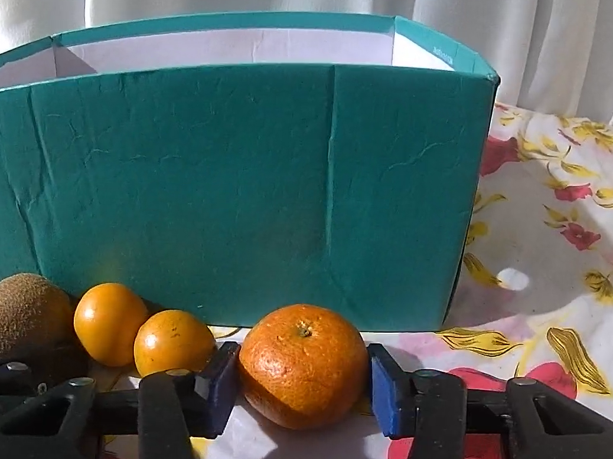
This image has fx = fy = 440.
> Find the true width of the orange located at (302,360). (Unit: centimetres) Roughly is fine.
4 cm
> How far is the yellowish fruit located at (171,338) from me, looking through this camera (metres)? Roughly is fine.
0.15 m
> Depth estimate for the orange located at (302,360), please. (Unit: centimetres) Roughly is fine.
12 cm
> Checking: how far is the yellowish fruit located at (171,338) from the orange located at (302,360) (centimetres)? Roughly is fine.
5 cm
